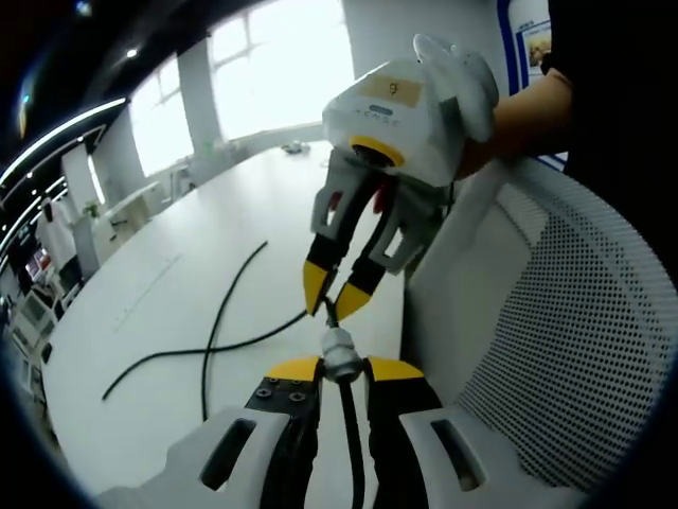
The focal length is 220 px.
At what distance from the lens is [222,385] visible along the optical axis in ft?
0.74

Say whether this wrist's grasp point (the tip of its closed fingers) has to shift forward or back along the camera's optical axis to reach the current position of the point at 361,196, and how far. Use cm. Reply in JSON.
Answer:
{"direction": "forward", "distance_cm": 3.7}

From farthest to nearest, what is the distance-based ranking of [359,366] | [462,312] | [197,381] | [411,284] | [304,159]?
[304,159] > [411,284] > [197,381] > [462,312] > [359,366]

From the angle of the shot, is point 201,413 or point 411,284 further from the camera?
point 411,284

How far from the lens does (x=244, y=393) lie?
0.22 m

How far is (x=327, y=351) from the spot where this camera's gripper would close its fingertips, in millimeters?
13

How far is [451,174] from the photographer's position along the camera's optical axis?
9.2cm

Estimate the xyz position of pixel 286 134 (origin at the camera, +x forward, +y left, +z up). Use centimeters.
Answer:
(205.8, 58.9, 129.5)

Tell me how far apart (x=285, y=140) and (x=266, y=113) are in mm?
402

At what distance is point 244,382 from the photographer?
231 millimetres

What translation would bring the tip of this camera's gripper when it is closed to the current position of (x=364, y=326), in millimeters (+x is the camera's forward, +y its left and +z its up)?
(173, -26, -33)

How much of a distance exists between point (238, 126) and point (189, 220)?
2.00 metres

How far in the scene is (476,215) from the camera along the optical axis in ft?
0.66

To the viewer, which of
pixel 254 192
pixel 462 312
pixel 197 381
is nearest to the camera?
pixel 462 312

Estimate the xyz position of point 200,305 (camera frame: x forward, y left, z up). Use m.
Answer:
(0.343, 0.258, -0.088)

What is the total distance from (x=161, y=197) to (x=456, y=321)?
324.0cm

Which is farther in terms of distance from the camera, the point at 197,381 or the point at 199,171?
the point at 199,171

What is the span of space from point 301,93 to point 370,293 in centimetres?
241.4

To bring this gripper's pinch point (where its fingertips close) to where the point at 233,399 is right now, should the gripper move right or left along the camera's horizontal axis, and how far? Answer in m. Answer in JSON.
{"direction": "left", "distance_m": 0.137}

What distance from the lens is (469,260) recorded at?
20.4 centimetres

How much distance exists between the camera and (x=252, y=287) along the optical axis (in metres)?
0.37

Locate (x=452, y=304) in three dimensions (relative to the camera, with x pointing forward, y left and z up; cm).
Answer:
(21.8, -11.9, -5.1)

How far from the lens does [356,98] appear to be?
0.07 meters

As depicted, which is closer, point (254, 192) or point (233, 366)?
point (233, 366)

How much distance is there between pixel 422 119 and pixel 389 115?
1.2 centimetres

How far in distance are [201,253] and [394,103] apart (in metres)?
0.56

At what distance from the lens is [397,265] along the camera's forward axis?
0.15 m
